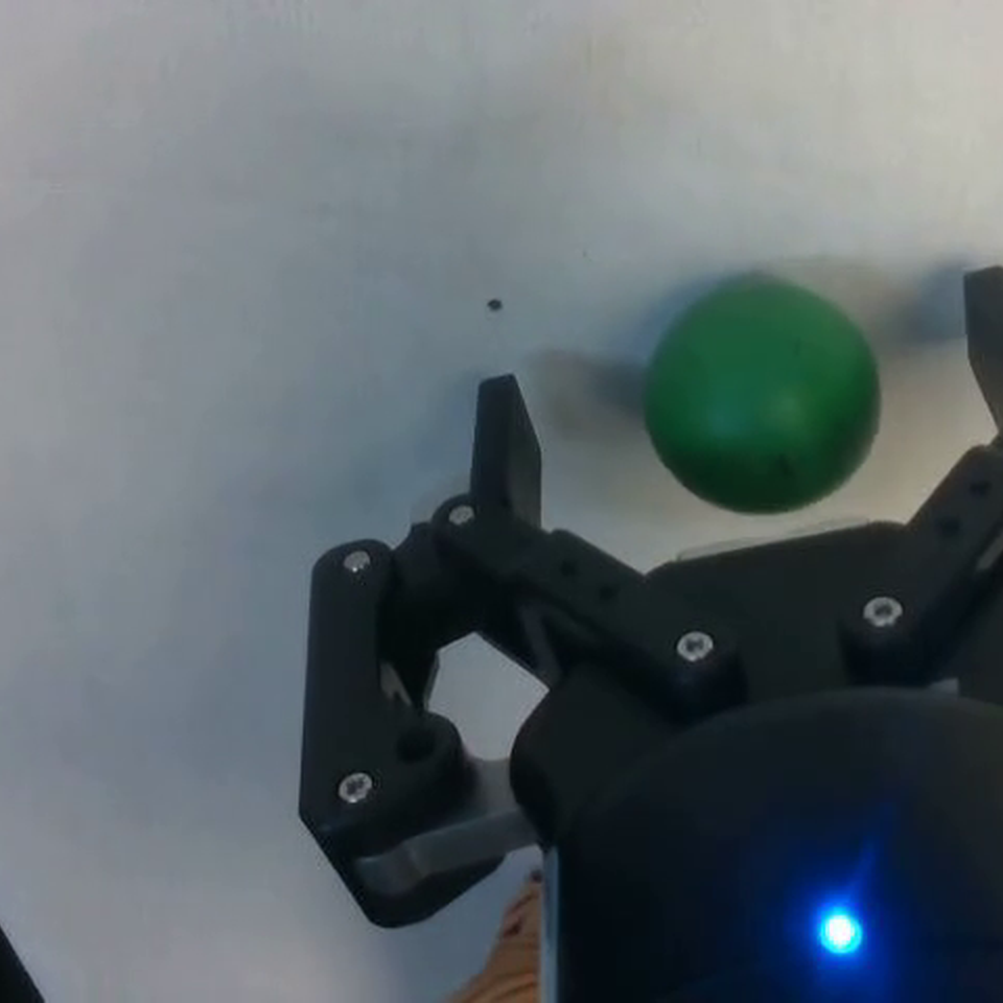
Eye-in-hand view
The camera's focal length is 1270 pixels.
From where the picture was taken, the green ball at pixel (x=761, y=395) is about 21.7 centimetres away.
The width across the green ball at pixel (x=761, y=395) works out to 4.1 centimetres.
